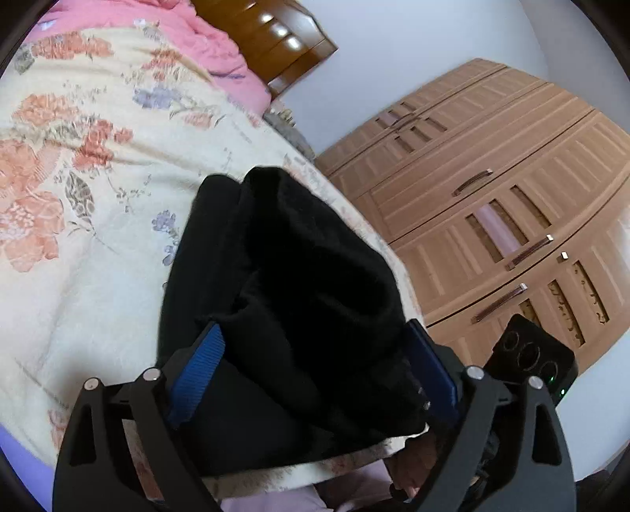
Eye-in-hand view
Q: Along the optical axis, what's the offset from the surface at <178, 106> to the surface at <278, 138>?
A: 225 millimeters
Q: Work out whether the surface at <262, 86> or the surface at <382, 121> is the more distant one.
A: the surface at <382, 121>
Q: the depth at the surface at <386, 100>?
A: 1513 millimeters
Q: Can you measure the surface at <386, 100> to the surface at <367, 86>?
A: 187 millimeters
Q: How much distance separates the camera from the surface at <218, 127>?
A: 297 millimeters
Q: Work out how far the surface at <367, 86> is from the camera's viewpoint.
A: 1429 millimeters
